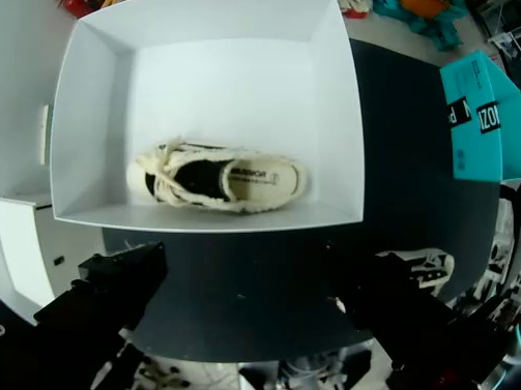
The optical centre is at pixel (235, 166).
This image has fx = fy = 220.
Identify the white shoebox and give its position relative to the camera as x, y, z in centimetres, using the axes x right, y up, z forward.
(-1.2, 17.7, 34.1)

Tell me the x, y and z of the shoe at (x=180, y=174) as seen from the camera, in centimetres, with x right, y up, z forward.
(-8.2, -0.5, 28.2)

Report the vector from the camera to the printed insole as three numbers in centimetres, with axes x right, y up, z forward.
(3.0, -1.5, 31.7)

